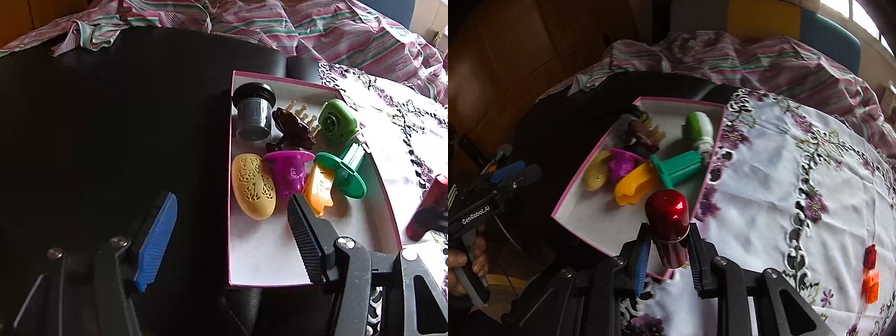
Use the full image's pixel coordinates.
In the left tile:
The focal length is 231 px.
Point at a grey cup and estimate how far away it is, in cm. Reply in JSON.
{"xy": [254, 113], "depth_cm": 27.1}
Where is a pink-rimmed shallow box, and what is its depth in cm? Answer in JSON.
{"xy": [271, 253], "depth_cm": 19.8}
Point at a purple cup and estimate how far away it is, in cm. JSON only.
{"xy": [288, 173], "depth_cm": 22.5}
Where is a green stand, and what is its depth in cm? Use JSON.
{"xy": [342, 173], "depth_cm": 23.9}
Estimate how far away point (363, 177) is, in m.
0.27
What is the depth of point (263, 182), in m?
0.22
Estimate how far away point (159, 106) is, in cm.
32.9
